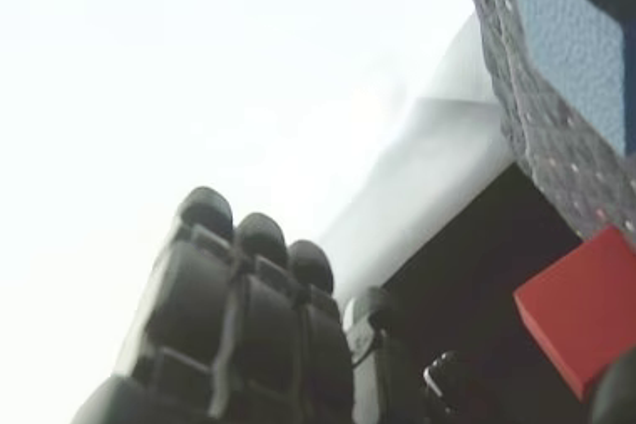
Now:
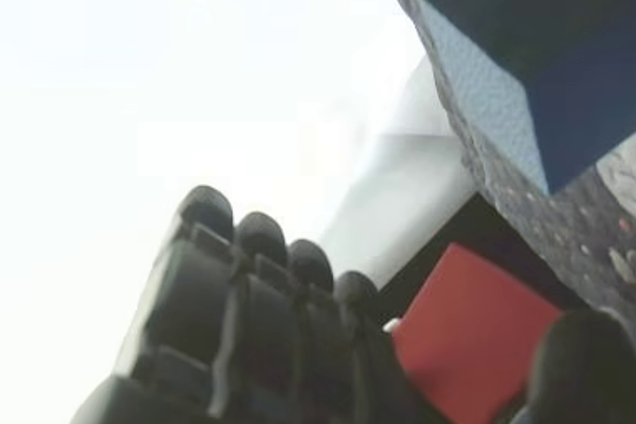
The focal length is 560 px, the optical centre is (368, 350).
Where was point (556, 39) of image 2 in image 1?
out of view
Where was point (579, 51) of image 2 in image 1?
out of view
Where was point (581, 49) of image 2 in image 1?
out of view
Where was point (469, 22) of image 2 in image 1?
out of view
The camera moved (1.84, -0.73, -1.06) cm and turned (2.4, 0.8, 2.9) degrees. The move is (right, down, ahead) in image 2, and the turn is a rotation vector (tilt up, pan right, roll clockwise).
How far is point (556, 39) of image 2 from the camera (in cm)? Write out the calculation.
In image 1: out of view, so can't triangulate
Depth by eye ≈ 17.8 cm
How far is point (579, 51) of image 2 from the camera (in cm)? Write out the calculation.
In image 1: out of view, so can't triangulate
Depth by eye ≈ 17.8 cm
